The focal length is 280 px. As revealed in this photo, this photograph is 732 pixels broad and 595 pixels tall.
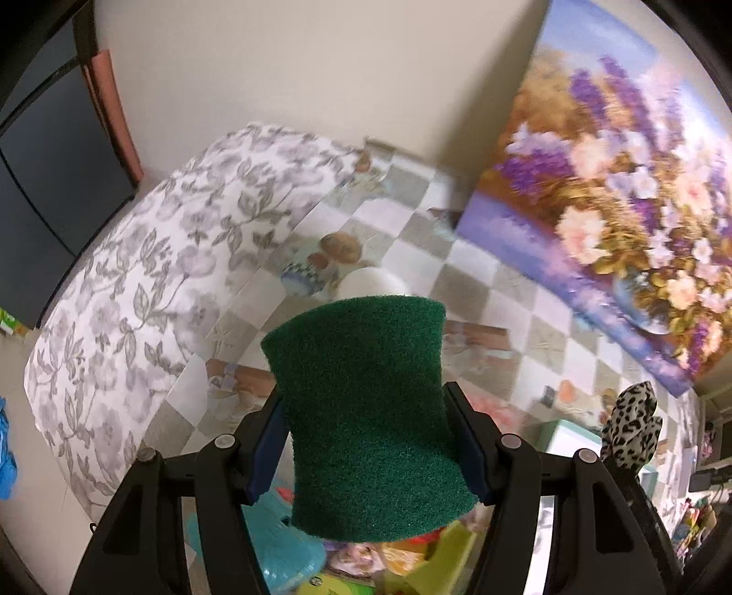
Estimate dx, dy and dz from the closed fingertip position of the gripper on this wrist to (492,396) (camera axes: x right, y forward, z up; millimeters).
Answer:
(135, 134, -51)

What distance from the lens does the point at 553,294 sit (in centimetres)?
32.9

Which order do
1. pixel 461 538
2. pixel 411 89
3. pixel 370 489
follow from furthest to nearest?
pixel 411 89 → pixel 461 538 → pixel 370 489

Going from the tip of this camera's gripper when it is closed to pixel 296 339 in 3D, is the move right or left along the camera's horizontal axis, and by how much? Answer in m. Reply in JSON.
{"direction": "left", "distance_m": 0.025}

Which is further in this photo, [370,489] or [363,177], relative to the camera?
[363,177]

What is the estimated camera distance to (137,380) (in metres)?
0.231

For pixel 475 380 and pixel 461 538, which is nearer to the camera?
pixel 461 538

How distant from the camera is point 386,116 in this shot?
0.364 m

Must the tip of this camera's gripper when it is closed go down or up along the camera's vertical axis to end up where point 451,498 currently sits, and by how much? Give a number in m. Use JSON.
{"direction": "down", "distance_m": 0.032}

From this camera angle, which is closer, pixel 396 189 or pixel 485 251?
pixel 485 251

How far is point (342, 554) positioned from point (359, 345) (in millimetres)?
205

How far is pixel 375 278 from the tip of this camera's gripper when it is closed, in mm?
86

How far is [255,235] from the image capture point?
0.325m

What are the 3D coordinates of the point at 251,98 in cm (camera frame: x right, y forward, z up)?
(-23.9, 42.7, 45.6)

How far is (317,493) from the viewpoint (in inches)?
3.37

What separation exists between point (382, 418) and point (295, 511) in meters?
0.055

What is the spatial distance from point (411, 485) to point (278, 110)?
60.9cm

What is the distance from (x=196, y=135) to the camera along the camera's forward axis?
0.583m

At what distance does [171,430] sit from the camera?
8.52 inches

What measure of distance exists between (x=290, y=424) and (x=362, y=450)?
31 millimetres

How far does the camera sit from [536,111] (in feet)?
0.659

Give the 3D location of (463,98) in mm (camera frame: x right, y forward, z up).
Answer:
(137, 287, 301)

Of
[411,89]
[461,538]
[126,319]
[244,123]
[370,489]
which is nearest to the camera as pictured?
[370,489]

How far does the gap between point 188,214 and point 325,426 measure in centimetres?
39.0

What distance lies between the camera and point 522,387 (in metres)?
0.270

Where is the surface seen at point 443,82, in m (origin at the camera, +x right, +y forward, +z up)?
(0.110, 0.281, 0.323)

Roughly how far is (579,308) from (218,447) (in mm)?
433
